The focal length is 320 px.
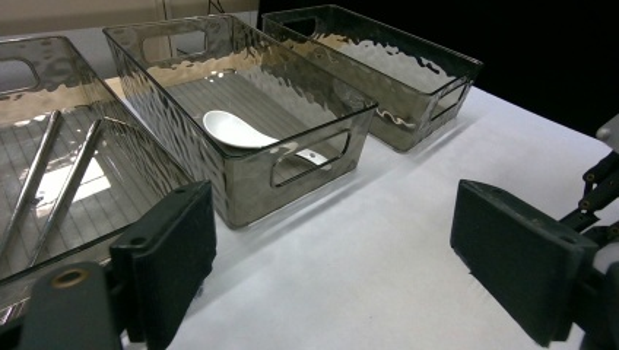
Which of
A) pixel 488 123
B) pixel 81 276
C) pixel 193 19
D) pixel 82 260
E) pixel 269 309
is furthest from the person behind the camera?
pixel 488 123

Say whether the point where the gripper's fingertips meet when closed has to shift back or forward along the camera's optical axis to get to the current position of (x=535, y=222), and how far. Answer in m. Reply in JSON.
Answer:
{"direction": "back", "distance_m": 0.044}

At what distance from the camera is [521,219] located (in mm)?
71

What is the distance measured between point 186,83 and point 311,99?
178 mm

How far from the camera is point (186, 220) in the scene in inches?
3.02

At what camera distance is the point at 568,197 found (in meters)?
0.344

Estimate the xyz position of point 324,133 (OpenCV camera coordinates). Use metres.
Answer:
(0.012, -0.033, 0.249)

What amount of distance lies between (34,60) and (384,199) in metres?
0.357

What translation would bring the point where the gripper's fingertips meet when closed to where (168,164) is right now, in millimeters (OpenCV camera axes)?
(-99, -15, 87)

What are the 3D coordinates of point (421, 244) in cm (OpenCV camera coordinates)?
(9.5, 5.9, 26.9)

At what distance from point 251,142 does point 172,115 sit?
8.2cm

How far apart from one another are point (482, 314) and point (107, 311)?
0.250 metres

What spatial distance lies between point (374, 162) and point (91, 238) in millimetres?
263

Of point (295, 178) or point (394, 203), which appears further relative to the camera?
point (394, 203)

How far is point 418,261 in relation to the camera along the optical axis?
0.255m

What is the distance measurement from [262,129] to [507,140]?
12.59 inches

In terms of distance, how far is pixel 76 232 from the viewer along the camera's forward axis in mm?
230

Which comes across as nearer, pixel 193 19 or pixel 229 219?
pixel 229 219

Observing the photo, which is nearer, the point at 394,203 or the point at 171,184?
the point at 171,184

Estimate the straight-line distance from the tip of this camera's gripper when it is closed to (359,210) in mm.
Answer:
181

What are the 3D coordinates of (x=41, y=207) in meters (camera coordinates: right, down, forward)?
(-0.207, 0.025, 0.242)

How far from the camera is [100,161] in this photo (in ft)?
0.940

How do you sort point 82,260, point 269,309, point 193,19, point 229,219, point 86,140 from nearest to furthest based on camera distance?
point 82,260, point 269,309, point 229,219, point 86,140, point 193,19

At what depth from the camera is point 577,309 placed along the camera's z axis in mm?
63

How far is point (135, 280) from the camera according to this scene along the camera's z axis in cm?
6.3

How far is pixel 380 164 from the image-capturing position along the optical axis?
34.4 cm

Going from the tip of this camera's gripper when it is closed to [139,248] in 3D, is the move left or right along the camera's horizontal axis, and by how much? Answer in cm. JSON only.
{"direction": "left", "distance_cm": 4.3}
